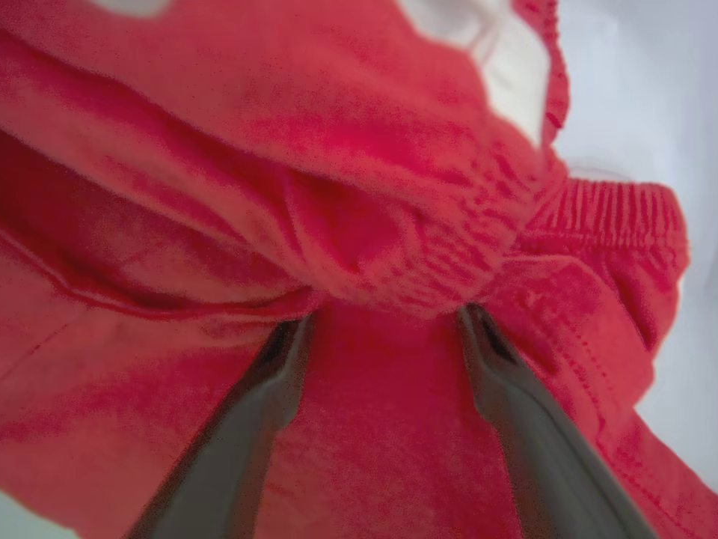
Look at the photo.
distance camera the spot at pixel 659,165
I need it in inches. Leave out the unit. 6.7
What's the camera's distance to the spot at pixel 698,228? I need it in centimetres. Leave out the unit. 17.3
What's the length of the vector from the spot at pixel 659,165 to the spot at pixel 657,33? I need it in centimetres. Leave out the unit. 6.2
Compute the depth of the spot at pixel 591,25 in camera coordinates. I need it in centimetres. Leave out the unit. 16.0
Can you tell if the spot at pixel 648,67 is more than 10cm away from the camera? yes
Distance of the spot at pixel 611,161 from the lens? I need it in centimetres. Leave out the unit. 16.6
